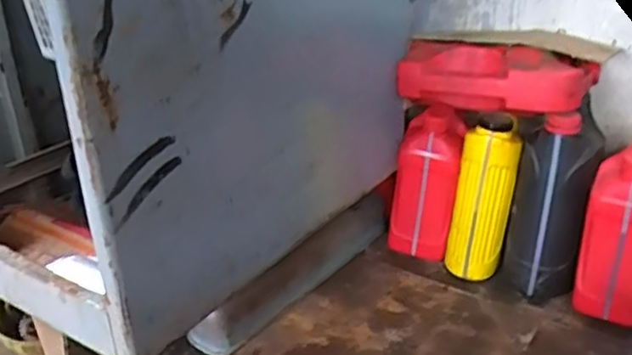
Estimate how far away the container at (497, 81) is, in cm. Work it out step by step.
Edge pixels: (396, 70), (596, 82)
Physical size ≈ 31.8 cm
Apparent size = √((596 − 396)² + (82 − 70)²) = 200 px
Focal length ≈ 640 px
Distance = focal length × physical size ÷ apparent size = 640 × 31.8 ÷ 200 = 101.8 cm
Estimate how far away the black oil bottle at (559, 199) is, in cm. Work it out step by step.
Edge pixels: (585, 95), (545, 301)
Physical size ≈ 35.0 cm
Apparent size = √((585 − 545)² + (301 − 95)²) = 210 px
Distance = focal length × physical size ÷ apparent size = 640 × 35.0 ÷ 210 = 106.7 cm
